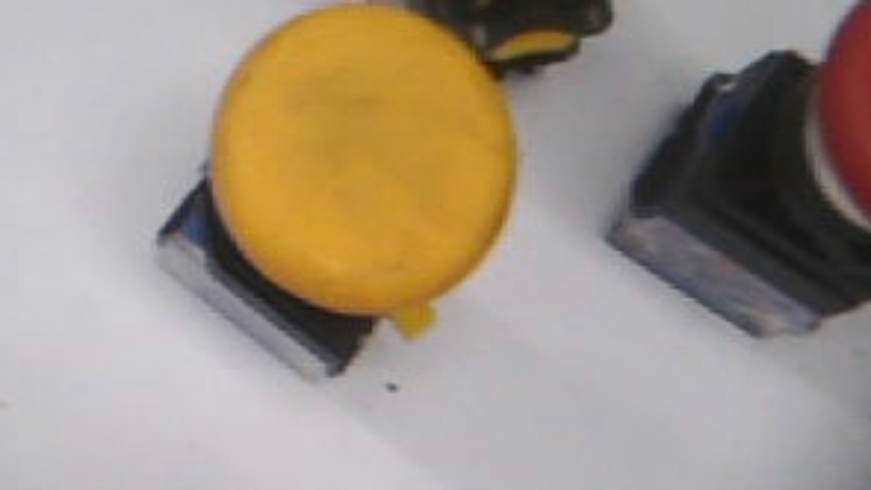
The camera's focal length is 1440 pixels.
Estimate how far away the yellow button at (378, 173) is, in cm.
17.2
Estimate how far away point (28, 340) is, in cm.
24.2
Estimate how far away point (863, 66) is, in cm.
18.3
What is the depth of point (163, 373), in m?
0.245
